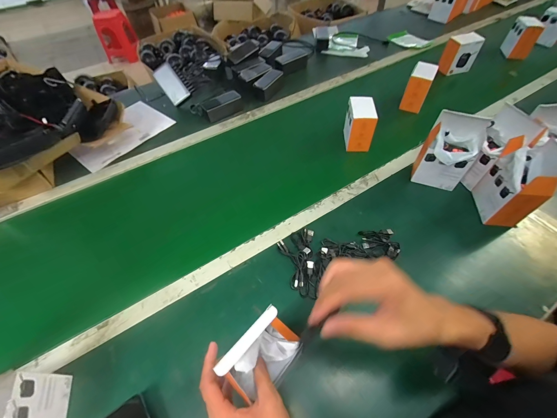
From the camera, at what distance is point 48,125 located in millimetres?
615

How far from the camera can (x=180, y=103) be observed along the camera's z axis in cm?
87.2

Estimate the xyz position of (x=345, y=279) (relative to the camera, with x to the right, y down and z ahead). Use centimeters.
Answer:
(7.2, 7.5, 27.0)

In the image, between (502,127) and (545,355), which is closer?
(545,355)

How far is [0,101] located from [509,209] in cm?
122.8

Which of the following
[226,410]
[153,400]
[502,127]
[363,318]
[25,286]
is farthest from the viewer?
[25,286]

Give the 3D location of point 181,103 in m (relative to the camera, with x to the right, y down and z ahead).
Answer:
(-0.334, -0.365, 0.877)

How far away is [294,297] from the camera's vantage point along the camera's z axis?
0.487 m

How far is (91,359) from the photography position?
438 millimetres

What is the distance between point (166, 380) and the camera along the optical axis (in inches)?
16.44

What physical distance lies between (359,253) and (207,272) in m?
0.320

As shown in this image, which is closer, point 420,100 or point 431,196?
point 431,196

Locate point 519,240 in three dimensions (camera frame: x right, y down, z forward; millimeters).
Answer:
(513, 67, 539)

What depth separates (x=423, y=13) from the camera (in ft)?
4.357

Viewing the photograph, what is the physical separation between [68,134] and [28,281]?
50.4 cm

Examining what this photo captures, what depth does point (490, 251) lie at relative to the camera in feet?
1.695

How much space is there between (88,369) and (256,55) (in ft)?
3.608

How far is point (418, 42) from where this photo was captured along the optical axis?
1.139m

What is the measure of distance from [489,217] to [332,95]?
1.672ft

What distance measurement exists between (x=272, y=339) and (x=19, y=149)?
667mm

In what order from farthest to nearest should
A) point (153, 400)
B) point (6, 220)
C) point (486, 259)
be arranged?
point (6, 220) > point (486, 259) > point (153, 400)

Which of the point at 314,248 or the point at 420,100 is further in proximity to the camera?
the point at 420,100

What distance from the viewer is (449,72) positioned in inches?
38.22
